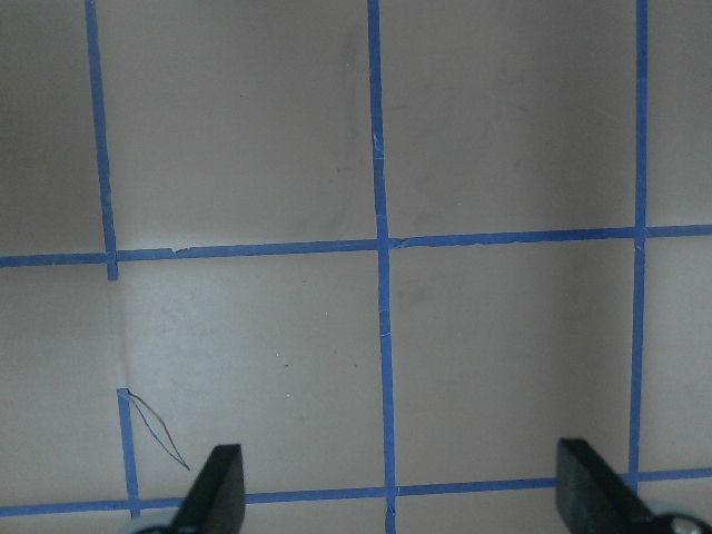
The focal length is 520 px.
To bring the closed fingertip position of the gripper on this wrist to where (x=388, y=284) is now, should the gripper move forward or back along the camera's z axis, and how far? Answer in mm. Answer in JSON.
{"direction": "forward", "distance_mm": 317}

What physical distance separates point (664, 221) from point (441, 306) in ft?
0.724

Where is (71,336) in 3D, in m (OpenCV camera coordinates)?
(-0.263, 0.064, 0.474)

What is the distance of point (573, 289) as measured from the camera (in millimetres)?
482

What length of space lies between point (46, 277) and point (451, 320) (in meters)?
0.372

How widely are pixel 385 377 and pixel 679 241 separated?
30.1 cm

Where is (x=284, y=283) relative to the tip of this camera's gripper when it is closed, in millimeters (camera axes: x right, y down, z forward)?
(-80, -43, 314)

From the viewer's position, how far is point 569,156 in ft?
1.535

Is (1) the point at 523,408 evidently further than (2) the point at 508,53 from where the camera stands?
Yes

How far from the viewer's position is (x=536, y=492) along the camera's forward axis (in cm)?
50.5

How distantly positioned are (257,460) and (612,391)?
0.346m

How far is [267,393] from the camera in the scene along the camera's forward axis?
48.6 centimetres

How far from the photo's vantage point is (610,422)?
0.499 meters

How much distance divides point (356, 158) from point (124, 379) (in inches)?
11.66

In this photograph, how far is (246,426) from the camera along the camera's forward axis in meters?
0.489

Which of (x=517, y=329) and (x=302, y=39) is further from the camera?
(x=517, y=329)

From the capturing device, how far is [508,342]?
0.487 m

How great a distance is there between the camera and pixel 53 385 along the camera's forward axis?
0.479m

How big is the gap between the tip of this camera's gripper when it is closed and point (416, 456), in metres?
0.362

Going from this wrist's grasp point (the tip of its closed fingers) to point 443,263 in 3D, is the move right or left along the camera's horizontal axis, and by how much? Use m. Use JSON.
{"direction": "right", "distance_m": 0.066}

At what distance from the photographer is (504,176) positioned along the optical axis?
0.468 meters

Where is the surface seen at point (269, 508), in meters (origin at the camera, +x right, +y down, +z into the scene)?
(-0.085, 0.234, 0.499)

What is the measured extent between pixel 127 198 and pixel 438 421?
0.352m

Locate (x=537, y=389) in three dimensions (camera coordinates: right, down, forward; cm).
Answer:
(17.1, 11.7, 49.3)
